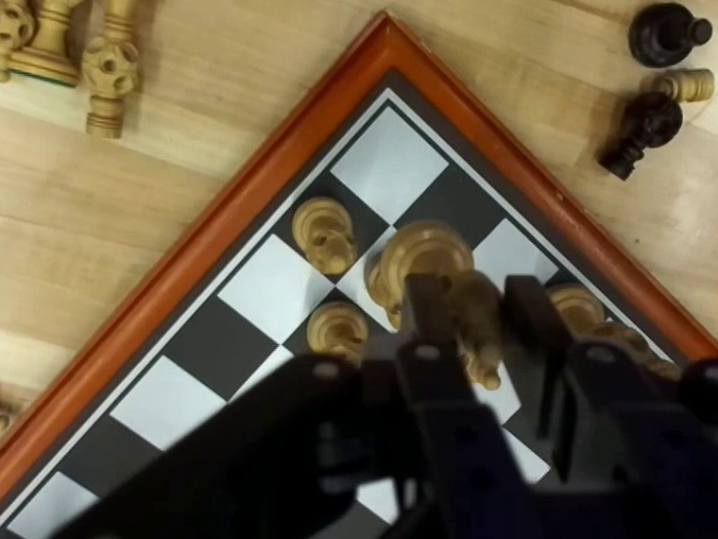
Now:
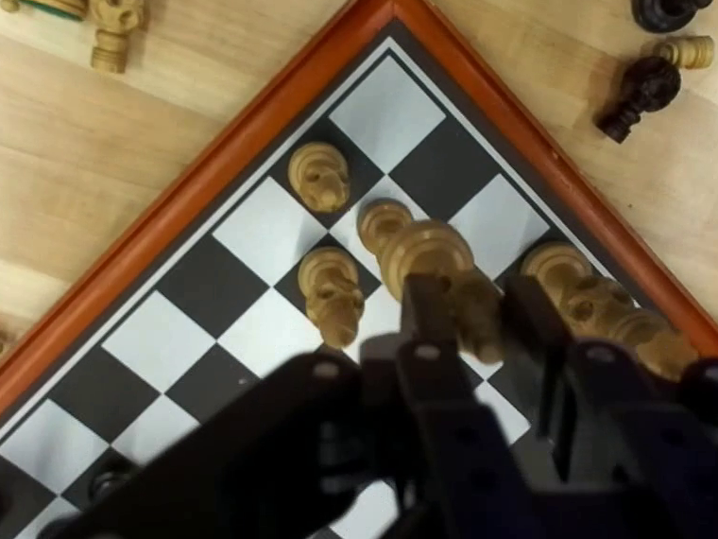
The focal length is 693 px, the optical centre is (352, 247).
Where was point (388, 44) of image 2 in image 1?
[387, 94]
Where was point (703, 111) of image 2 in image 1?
[704, 141]
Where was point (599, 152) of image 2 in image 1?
[603, 188]
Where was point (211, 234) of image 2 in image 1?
[217, 294]
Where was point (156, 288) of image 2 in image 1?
[164, 352]
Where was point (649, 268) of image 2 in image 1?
[660, 302]
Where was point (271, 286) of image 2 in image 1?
[280, 344]
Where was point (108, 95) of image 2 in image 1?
[104, 158]
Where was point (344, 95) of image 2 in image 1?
[345, 147]
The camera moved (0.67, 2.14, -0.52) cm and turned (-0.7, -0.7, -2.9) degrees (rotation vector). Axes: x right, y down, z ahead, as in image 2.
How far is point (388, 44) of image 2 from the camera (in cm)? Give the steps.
In image 1: (387, 94)
Lens distortion: small
Corrected for the turn = (387, 94) rotated by (0.7, 0.7, 2.9) degrees = (404, 87)
Shift in y = 87 − 44 = 43 px
Pixels from centre = 87 − 247 = -160 px
Depth = (focal length × move down − pixels from centre × move ahead) / shift = (693 × 2.14 − (-160) × (-0.52)) / 43 = (1483.02 − 83.2) / 43 = 1399.82 / 43 = 32.6 cm
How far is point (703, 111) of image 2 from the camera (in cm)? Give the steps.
In image 1: (704, 141)
Lens distortion: small
Corrected for the turn = (704, 141) rotated by (0.7, 0.7, 2.9) degrees = (721, 150)
Shift in y = 150 − 111 = 39 px
Pixels from centre = 150 − 247 = -97 px
Depth = (focal length × move down − pixels from centre × move ahead) / shift = (693 × 2.14 − (-97) × (-0.52)) / 39 = (1483.02 − 50.44) / 39 = 1432.58 / 39 = 36.7 cm
